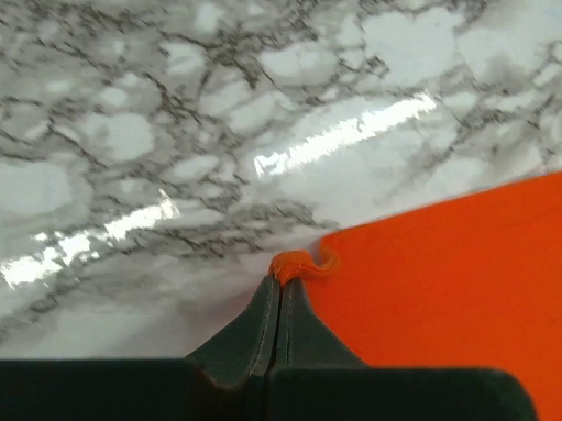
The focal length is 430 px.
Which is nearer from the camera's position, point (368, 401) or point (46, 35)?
point (368, 401)

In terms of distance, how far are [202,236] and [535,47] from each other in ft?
0.749

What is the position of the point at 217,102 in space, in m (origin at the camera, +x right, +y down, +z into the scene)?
(-0.030, -0.051, 0.208)

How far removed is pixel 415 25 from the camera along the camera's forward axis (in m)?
0.238

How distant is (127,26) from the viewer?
0.658 feet

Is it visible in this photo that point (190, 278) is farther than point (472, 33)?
No

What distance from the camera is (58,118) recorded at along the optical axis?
0.191 m

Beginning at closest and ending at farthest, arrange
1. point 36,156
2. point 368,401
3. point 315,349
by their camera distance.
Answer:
point 368,401 < point 315,349 < point 36,156

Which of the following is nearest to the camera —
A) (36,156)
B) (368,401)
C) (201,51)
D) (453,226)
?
(368,401)

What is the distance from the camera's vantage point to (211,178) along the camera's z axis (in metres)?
0.205

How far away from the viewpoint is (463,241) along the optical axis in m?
0.234

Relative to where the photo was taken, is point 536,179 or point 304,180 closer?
point 304,180

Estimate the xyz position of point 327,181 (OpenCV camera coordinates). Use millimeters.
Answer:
(24, -14, 219)

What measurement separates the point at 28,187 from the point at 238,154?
3.56 inches

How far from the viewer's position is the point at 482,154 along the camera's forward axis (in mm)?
243

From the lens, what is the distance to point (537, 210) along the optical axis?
9.71 inches

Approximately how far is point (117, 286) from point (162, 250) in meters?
0.025

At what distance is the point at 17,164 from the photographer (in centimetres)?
18.5

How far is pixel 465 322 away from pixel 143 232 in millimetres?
175

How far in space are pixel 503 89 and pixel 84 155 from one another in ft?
0.751

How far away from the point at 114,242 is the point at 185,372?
6.54 inches

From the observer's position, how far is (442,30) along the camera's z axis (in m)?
0.242

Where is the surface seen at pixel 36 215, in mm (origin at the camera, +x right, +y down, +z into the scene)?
(-103, 2, 186)
